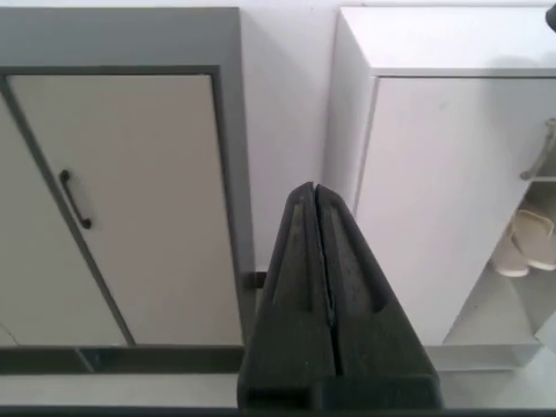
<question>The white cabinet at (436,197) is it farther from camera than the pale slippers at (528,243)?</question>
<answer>no</answer>
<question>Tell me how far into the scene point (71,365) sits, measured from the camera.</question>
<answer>The camera sees point (71,365) at a depth of 89.7 cm.</answer>
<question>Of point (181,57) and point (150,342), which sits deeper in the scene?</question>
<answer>Comparing how far point (181,57) and point (150,342) are from the camera, the farther is point (150,342).</answer>
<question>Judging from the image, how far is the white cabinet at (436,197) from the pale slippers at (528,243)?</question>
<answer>Straight-line distance, the white cabinet at (436,197) to the pale slippers at (528,243): 35.0 cm.</answer>
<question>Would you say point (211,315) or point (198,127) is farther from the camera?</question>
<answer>Depth comparison of point (211,315) and point (198,127): the farther is point (211,315).</answer>
